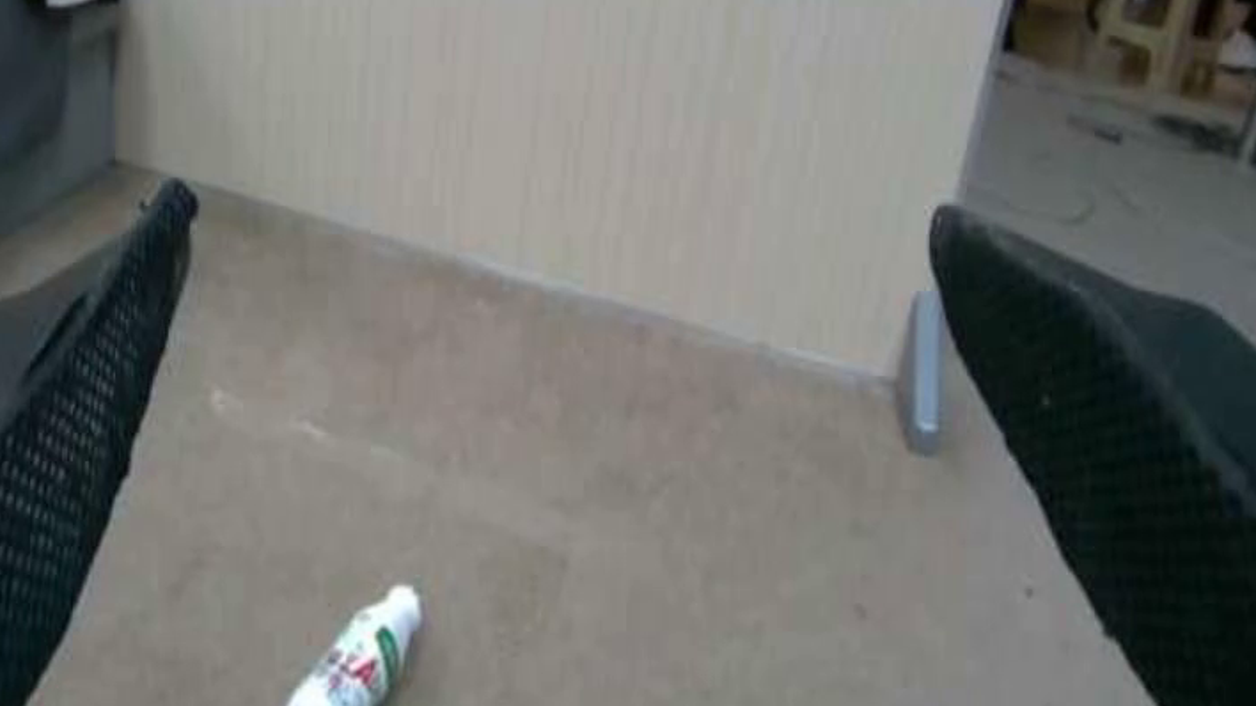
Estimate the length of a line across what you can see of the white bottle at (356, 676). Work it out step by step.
True size ≈ 5.2 cm
Edge pixels: (326, 654), (386, 698)
Size in the image = √((386 − 326)² + (698 − 654)²) = 74 px
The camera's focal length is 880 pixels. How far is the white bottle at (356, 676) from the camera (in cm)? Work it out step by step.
Distance from the camera = focal length × true size ÷ size in the image = 880 × 5.2 ÷ 74 = 61.8 cm
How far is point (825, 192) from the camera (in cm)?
117.2
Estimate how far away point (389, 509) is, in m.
0.856
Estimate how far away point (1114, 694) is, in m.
0.803
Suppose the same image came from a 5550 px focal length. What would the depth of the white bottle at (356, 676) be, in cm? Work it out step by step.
Distance from the camera = focal length × true size ÷ size in the image = 5550 × 5.2 ÷ 74 = 390.0 cm
